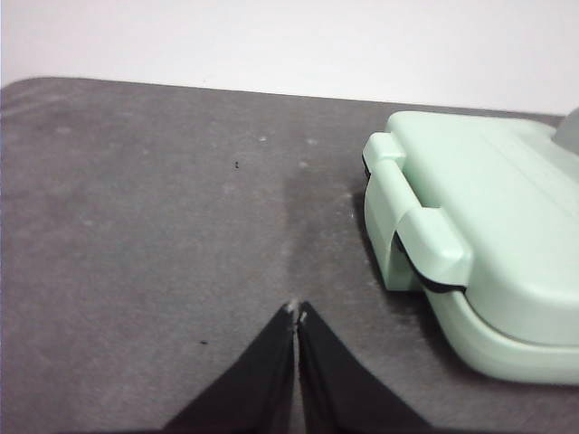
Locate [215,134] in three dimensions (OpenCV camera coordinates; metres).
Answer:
(-0.101, -0.104, 0.515)

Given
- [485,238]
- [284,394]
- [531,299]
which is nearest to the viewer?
[284,394]

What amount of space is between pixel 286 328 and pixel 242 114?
51.8 cm

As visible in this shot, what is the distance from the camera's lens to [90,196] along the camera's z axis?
1.208 feet

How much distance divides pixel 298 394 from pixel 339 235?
0.517 feet

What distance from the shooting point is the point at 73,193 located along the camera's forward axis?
0.370m

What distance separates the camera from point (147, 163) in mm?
433

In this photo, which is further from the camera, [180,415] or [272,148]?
[272,148]

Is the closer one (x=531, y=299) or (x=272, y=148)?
(x=531, y=299)

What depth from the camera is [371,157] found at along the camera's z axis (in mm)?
340

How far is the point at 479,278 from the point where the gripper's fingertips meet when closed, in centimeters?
12.8

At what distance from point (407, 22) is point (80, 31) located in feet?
1.623

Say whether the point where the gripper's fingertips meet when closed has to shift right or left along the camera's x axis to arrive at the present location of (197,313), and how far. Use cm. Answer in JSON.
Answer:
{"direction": "left", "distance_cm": 6.5}

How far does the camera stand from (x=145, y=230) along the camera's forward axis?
1.099ft

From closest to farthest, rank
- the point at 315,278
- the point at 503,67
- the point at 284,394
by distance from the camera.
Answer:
the point at 284,394
the point at 315,278
the point at 503,67

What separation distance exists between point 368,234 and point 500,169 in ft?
0.386

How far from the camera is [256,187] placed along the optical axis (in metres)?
0.414

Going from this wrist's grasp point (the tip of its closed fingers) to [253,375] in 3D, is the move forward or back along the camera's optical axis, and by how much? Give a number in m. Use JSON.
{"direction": "back", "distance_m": 0.042}

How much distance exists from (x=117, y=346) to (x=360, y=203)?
0.826ft

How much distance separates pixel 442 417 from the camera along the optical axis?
225mm

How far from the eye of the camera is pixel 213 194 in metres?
0.393

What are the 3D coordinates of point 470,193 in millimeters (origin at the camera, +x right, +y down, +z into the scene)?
(110, -15, 260)

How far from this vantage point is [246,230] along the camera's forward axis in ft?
1.149

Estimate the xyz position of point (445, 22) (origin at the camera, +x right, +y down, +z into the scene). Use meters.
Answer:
(0.234, -0.307, 0.648)

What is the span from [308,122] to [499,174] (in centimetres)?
34.0

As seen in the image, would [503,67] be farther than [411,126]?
Yes

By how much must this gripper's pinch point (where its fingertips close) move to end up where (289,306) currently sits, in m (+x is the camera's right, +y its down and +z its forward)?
(-0.003, -0.004, -0.007)
